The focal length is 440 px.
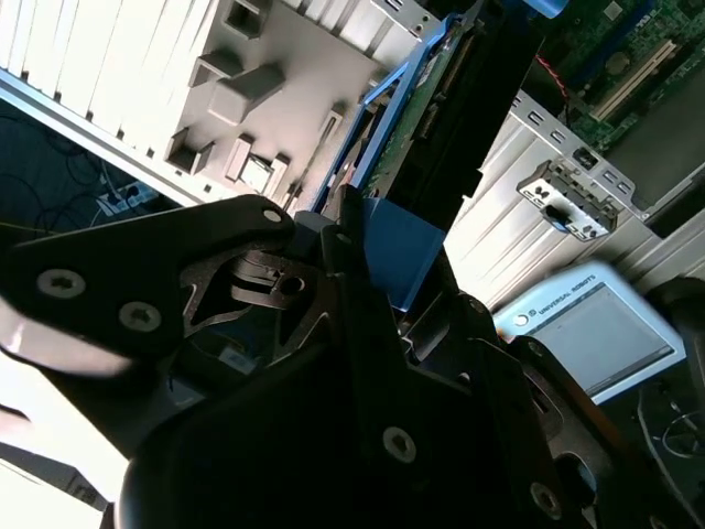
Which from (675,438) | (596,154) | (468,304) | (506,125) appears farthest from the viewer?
(675,438)

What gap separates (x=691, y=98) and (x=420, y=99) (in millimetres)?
379

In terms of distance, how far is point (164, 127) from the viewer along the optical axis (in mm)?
517

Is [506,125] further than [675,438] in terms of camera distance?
No

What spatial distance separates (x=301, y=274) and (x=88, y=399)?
5.7 cm

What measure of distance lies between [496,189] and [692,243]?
25.3 cm

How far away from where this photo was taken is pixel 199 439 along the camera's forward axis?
0.060m

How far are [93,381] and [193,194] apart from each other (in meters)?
0.530

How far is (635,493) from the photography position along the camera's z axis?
0.286 ft

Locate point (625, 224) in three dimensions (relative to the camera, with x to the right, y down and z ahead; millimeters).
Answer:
(332, -46, 523)

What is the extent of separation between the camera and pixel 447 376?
0.110 meters

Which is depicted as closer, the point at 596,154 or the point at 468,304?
the point at 468,304

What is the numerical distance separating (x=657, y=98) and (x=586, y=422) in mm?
458

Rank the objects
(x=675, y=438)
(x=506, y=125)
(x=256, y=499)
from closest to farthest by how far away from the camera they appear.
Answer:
(x=256, y=499) < (x=506, y=125) < (x=675, y=438)

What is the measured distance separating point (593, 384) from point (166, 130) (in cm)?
66.1

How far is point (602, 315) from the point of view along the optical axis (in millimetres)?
559

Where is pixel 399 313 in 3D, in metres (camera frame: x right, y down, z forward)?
(0.015, 0.016, 0.133)

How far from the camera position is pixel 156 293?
75 millimetres

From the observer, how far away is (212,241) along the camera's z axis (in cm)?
9.2

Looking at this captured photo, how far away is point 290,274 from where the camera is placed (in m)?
0.110

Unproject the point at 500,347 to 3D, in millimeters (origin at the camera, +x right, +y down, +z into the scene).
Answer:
(40, 23, 115)

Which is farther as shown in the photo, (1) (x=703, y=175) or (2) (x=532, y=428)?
(1) (x=703, y=175)

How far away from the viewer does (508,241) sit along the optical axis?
0.552m
